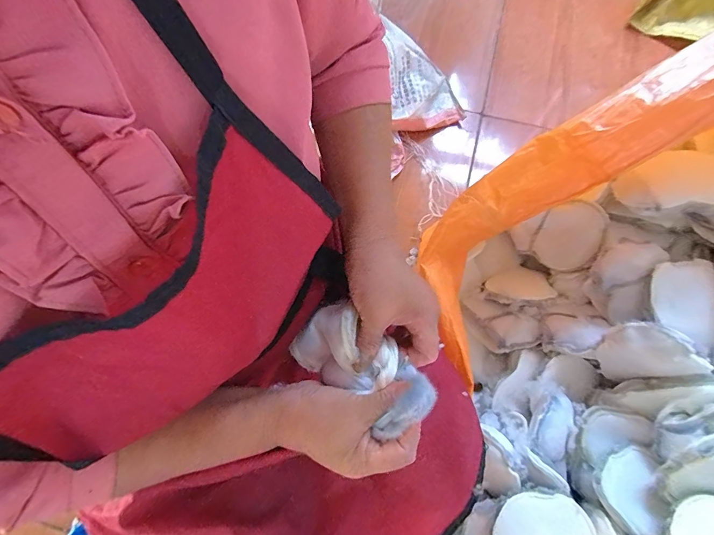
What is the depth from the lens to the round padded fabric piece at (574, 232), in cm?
72.4
